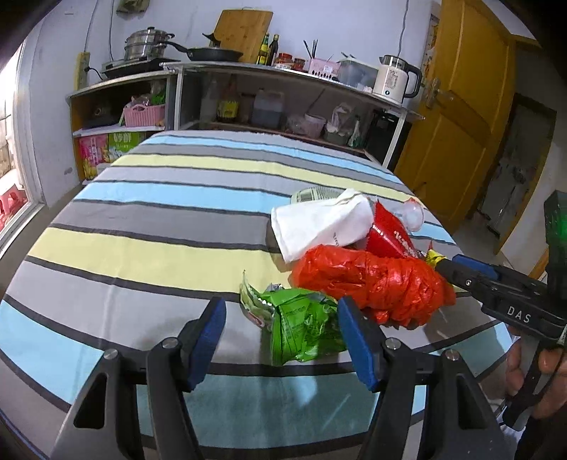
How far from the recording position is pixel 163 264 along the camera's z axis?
15.0 centimetres

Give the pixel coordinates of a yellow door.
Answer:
[461,117]

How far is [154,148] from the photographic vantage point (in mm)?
322

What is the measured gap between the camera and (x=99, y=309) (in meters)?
0.10

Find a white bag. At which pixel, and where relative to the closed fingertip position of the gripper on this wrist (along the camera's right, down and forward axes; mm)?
(319, 223), offset (30, -49, 32)

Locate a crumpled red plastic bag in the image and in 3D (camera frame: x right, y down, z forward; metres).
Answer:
(372, 283), at (0.062, 0.028, 0.136)

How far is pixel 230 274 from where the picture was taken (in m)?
0.16

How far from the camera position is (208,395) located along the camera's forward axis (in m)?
0.09

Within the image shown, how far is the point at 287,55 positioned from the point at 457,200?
143.3 centimetres

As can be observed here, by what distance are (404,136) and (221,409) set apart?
128.0 centimetres

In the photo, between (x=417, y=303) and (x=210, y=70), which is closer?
(x=417, y=303)

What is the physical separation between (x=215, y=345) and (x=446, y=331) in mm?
199

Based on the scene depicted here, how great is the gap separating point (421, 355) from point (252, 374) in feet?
0.29

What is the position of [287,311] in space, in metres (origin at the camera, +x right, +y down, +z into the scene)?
(0.003, 0.034, 0.106)

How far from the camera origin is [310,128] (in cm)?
107.6

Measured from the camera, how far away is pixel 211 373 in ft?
0.33

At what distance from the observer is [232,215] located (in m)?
0.21

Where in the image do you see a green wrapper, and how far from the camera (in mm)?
[301,326], 106 mm

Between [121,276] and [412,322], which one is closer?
[121,276]

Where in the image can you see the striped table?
(141, 226)

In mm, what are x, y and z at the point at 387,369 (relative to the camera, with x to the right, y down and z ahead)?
(39, 47, 63)
